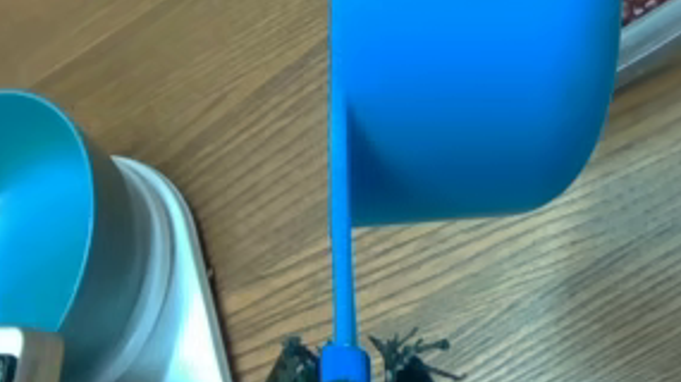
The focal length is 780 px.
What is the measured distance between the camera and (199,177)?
46.7cm

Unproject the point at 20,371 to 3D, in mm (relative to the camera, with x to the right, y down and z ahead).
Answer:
(-118, 66, 299)

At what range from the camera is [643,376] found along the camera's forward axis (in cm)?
33.7

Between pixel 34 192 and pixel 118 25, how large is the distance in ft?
0.479

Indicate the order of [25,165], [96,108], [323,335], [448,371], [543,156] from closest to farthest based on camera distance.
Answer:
1. [543,156]
2. [448,371]
3. [323,335]
4. [25,165]
5. [96,108]

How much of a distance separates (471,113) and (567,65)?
1.4 cm

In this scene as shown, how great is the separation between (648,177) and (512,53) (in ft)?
0.952

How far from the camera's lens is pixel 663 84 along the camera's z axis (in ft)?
1.212

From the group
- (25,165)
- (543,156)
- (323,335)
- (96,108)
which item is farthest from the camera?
(96,108)

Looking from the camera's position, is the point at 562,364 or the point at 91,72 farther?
the point at 91,72

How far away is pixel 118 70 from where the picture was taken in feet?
1.715

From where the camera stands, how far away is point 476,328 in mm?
372

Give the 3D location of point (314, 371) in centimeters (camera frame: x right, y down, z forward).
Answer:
(-0.3, 1.9, 8.7)

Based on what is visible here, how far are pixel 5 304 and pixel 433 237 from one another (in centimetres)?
24.0

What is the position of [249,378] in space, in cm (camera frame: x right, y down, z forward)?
(-4.6, 9.5, 41.2)

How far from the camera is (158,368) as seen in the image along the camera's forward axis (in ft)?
1.345

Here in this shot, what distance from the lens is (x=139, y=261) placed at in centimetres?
39.7

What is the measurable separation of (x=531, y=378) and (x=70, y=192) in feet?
0.872

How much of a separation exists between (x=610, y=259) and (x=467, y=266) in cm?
6.8

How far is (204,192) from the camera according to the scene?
1.513 feet

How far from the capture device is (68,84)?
21.22 inches

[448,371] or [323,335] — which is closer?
[448,371]

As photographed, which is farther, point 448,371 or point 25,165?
point 25,165
